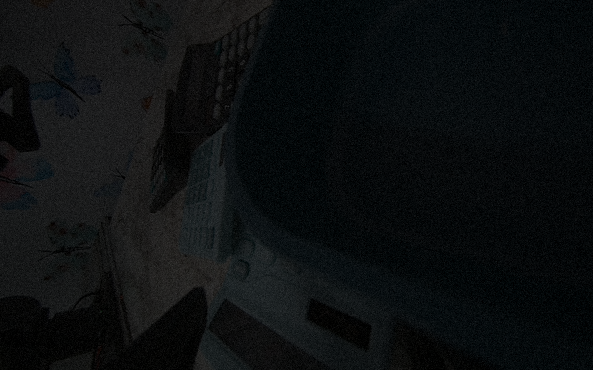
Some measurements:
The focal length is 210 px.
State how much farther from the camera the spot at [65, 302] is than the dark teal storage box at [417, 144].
43.8 cm
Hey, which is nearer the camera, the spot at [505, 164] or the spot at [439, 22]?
the spot at [505, 164]
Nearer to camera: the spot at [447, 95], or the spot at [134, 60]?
the spot at [447, 95]
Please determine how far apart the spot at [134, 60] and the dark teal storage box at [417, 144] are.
66.7 cm
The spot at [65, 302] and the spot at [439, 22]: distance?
90.2 cm
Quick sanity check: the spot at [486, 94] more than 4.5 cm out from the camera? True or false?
true
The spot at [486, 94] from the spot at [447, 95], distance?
1.5 cm
